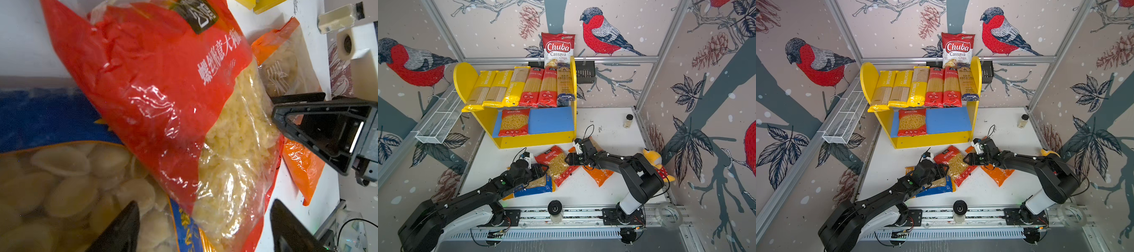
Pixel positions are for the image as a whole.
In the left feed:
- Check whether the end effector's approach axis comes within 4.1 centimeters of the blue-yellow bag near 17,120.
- Nope.
